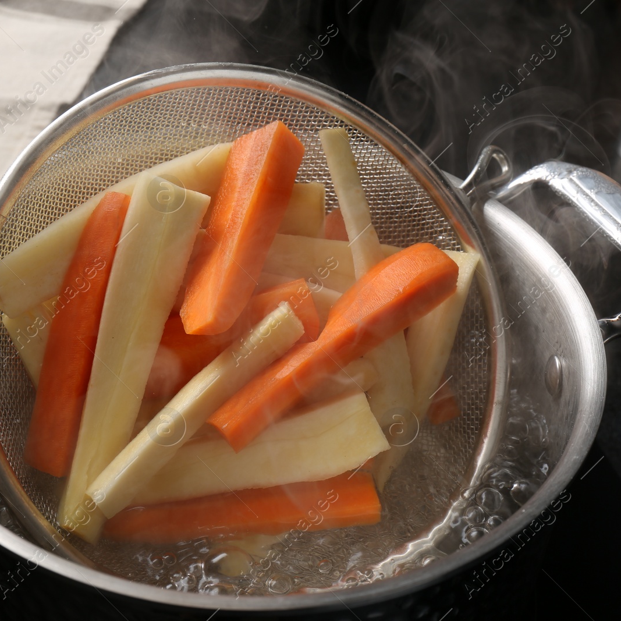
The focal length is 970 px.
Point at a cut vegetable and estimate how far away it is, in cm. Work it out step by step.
Position in the image: (130, 332)
Endpoints: (71, 530), (172, 186)
Apparent size = sqrt((172 - 71)^2 + (530 - 186)^2) = 359 px
Actual size ≈ 11.5 cm
Distance = focal length * actual size / apparent size = 970 * 11.5 / 359 = 31.1 cm
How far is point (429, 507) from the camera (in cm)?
34.1
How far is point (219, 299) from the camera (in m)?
0.310
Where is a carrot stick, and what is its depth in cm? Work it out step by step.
Position in the image: (74, 343)
Endpoints: (43, 471), (110, 192)
Apparent size = sqrt((110 - 43)^2 + (471 - 192)^2) = 287 px
Actual size ≈ 9.5 cm
Distance = focal length * actual size / apparent size = 970 * 9.5 / 287 = 32.1 cm
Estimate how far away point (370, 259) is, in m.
0.343
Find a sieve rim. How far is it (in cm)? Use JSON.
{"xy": [74, 127], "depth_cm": 33.6}
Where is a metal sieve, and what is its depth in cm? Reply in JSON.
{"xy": [169, 135], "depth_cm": 37.7}
